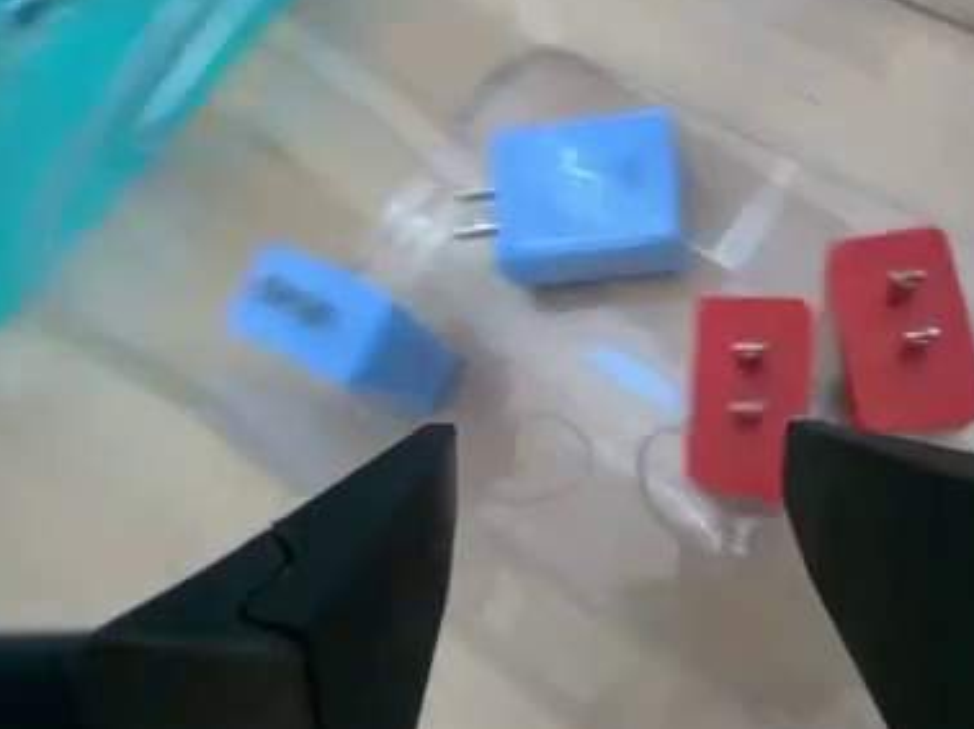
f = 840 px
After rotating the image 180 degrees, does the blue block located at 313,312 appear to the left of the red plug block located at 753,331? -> no
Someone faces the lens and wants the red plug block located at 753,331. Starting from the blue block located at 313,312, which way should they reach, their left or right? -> left
